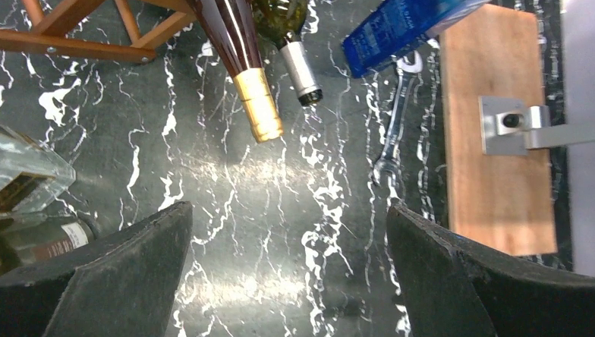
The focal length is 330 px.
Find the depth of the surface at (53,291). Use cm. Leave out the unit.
6.3

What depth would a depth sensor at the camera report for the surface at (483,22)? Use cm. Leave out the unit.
57.4

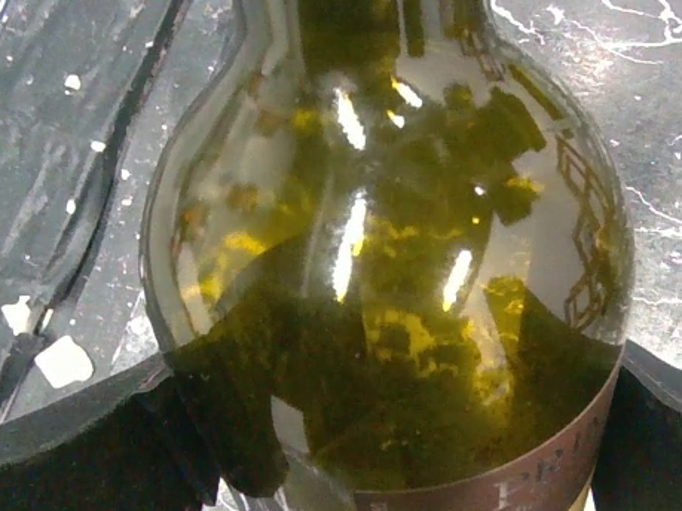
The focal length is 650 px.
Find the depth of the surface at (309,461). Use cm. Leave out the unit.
8.1

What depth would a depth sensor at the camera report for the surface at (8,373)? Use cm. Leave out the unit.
26.9

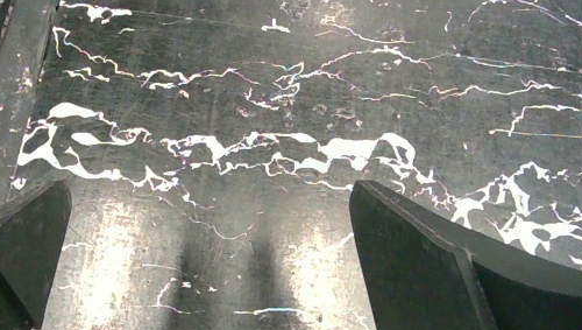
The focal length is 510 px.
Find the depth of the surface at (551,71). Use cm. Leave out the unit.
31.0

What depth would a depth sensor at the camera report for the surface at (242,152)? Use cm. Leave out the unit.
27.7

